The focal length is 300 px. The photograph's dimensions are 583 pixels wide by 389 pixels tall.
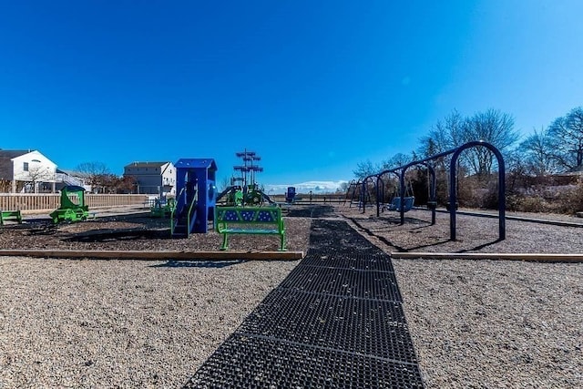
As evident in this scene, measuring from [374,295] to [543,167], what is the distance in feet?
106

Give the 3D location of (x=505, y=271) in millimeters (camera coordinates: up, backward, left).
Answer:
(-1198, -4574, -3305)

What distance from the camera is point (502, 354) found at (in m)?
2.23

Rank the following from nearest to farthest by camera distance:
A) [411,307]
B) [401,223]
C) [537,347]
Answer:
[537,347]
[411,307]
[401,223]

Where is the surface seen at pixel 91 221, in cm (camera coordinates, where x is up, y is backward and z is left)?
(-111, -1199, 811)

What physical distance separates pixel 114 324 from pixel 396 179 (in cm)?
2523

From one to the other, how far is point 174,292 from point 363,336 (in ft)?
7.63

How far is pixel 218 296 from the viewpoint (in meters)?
3.51

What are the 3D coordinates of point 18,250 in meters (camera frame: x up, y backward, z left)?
(-1.11, -5.82, 5.37)

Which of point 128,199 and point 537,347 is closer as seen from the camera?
point 537,347

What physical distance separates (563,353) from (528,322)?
0.56m

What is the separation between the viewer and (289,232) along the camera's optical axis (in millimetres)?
8922

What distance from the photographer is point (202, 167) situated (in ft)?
28.9

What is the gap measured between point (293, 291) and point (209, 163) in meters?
6.33

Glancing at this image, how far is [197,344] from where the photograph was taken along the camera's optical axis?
7.77 feet

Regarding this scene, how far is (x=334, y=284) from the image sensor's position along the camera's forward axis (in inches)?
157

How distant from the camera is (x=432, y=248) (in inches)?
255

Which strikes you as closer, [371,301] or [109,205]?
[371,301]

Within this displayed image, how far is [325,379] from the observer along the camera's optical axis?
1.94 metres

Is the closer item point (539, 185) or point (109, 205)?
point (539, 185)

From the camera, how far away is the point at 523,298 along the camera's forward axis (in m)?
3.42

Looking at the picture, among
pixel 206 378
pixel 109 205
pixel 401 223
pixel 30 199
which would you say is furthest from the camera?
pixel 109 205

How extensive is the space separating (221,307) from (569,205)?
22.0 meters
